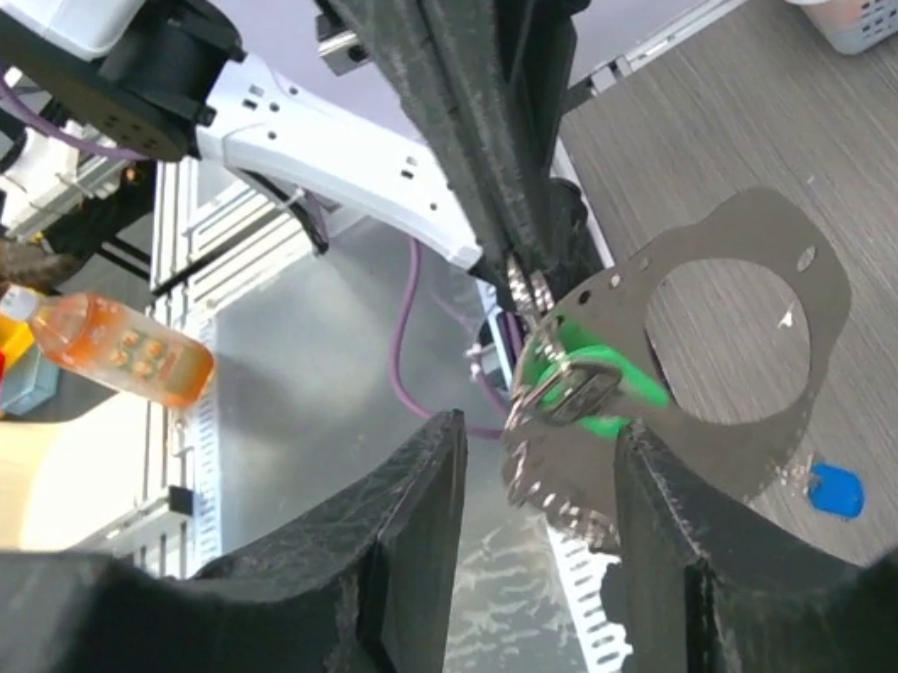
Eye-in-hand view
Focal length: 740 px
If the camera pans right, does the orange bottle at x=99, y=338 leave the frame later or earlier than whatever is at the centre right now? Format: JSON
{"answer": "earlier"}
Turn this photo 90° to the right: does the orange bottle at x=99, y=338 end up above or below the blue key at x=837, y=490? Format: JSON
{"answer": "above"}
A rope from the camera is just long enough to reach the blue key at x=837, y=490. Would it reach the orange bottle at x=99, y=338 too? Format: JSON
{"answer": "no"}
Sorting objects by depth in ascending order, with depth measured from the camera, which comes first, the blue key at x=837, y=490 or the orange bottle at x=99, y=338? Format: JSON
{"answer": "the blue key"}
